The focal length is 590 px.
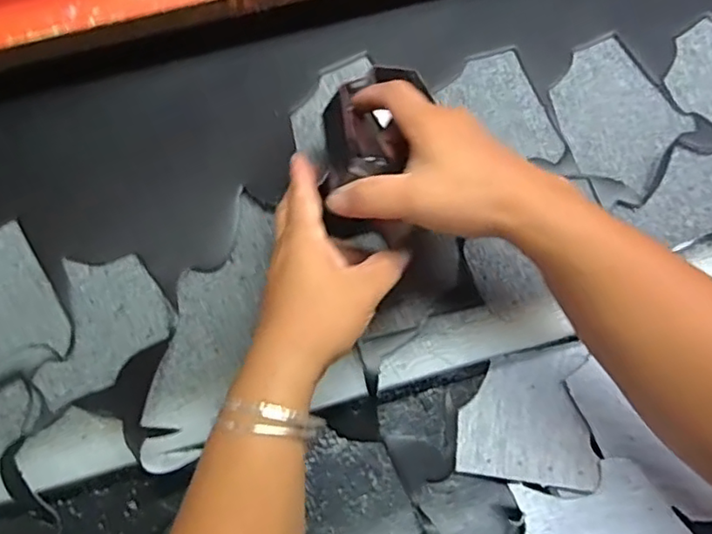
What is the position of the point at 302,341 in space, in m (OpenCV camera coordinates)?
(-0.031, 0.043, 0.339)

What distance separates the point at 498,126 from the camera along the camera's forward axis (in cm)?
49.4

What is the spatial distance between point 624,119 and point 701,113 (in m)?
0.068

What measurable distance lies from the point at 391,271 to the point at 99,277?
0.709 feet

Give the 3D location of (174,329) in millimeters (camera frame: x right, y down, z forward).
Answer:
(-130, 45, 417)

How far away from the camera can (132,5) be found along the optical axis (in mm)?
418

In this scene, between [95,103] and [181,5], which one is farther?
[95,103]

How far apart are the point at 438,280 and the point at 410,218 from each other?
0.334 feet

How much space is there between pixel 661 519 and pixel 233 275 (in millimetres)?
338

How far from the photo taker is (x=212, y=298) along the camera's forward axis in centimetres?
42.8

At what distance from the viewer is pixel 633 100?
1.678 feet

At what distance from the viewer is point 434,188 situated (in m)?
0.352

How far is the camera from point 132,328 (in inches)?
16.35

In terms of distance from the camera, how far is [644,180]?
0.487 meters

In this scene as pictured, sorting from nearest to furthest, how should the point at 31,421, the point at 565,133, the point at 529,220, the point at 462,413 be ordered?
the point at 529,220 → the point at 31,421 → the point at 462,413 → the point at 565,133

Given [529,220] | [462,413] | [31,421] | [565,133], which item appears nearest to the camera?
[529,220]

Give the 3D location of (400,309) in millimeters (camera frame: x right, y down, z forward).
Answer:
(32, 31, 440)

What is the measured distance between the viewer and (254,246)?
17.37 inches

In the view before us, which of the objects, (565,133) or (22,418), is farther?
(565,133)

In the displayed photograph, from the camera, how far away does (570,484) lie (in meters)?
0.426

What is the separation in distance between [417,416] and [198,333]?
17.3cm

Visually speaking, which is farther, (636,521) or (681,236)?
(681,236)

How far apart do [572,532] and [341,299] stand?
0.739ft
